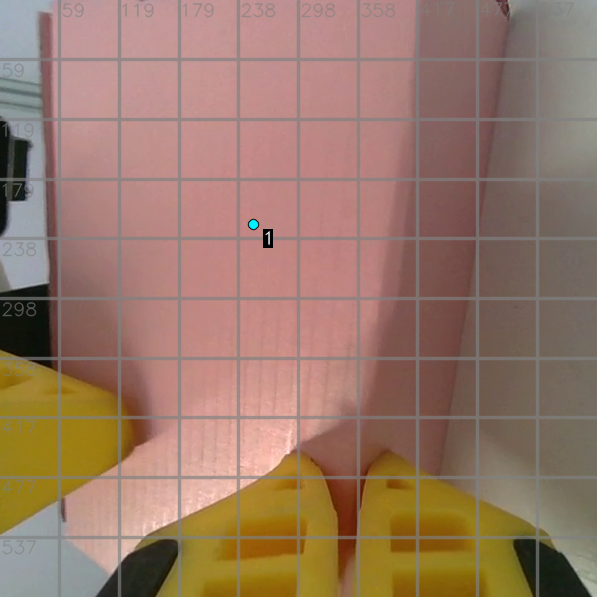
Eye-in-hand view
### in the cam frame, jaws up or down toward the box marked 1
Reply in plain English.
Up, toward the box marked 1.

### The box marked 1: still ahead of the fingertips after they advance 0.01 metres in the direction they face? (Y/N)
Y

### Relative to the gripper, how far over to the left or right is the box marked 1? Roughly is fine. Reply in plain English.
Around 0.02 metres left.

